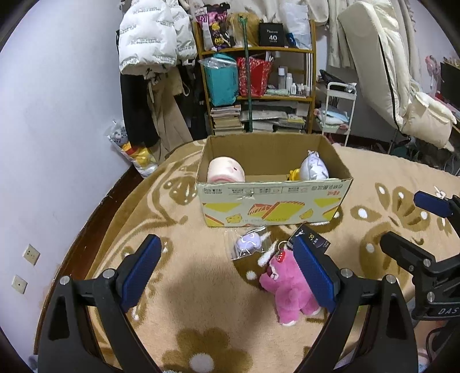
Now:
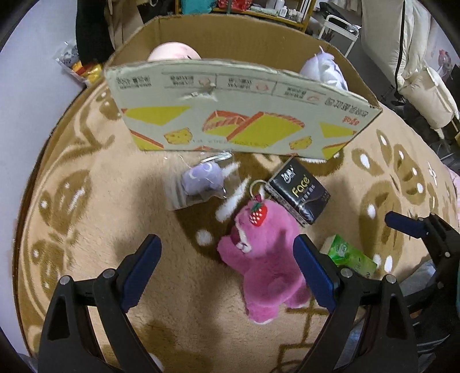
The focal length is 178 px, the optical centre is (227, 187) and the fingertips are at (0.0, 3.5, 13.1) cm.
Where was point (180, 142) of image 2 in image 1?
[235, 221]
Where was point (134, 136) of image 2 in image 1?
[207, 218]
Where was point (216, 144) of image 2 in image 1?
[256, 222]
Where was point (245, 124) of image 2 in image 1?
[271, 209]
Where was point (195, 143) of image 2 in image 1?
[243, 222]
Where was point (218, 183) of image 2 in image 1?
[258, 244]
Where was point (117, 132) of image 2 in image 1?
[188, 213]
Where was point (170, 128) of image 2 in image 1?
[229, 214]
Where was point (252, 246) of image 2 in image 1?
[278, 274]
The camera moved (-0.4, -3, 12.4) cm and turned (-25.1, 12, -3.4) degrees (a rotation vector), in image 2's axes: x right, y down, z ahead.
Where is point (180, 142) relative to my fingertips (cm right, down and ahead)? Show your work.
In image 1: (235, 221)
Lens distortion: small
Corrected for the turn = (235, 221) rotated by (25.1, -12, 3.4) degrees = (197, 141)
Shift in x = 197 - 180 = 17 px
Pixels from centre = 197 - 227 = -30 px
Depth = (focal length × move right - pixels from centre × move ahead) / shift = (178 × (-0.4) - (-30) × 12.4) / 17 = (-71.2 - (-372)) / 17 = 300.8 / 17 = 17.7 cm
Right of the camera ≈ -4.8 cm
Down from the camera ≈ -4.7 cm
From the fingertips = (right, down, depth) - fingertips = (-4.8, -4.7, 17.7) - (0.0, 3.5, 13.1) = (-4.8, -8.2, 4.6) cm
Is that point where the fingertips would close? no
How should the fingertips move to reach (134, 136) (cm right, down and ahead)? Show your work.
In image 1: (207, 218)
Lens distortion: too large to triangulate
Depth ≈ 15.3 cm
Right of the camera ≈ -9.2 cm
Down from the camera ≈ -5.1 cm
From the fingertips = (right, down, depth) - fingertips = (-9.2, -5.1, 15.3) - (0.0, 3.5, 13.1) = (-9.2, -8.6, 2.2) cm
Is that point where the fingertips would close? no
